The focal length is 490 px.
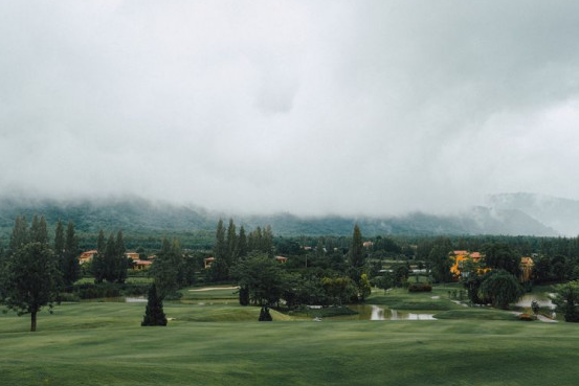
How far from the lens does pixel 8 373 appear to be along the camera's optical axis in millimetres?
20657

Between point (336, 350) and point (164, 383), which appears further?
point (336, 350)

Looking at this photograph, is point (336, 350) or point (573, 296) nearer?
point (336, 350)

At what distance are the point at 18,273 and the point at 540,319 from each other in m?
70.5

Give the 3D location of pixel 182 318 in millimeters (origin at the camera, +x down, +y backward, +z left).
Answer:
(16656, -65244, 14158)

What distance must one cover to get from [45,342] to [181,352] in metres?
12.1

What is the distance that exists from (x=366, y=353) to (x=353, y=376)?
396 cm

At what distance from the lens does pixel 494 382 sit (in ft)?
85.5

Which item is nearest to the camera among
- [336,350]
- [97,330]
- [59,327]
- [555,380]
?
[555,380]

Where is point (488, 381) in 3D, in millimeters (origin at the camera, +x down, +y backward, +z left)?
(9981, -26223, -10532)

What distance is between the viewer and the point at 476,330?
46.8 metres

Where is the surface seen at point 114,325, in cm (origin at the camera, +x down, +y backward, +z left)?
(1496, -5531, 1967)

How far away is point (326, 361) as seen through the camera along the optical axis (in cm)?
2883

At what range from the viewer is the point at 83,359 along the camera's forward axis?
1091 inches

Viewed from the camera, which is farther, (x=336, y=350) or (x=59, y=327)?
(x=59, y=327)

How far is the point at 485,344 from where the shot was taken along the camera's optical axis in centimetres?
3229

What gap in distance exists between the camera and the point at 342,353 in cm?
3054

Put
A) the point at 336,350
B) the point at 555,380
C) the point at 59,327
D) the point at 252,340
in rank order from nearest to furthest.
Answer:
the point at 555,380
the point at 336,350
the point at 252,340
the point at 59,327

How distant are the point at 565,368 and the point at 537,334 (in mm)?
14670

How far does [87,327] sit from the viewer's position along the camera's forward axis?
181ft

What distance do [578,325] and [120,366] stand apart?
4447 cm

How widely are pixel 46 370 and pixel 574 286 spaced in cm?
6718

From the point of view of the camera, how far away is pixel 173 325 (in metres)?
50.4
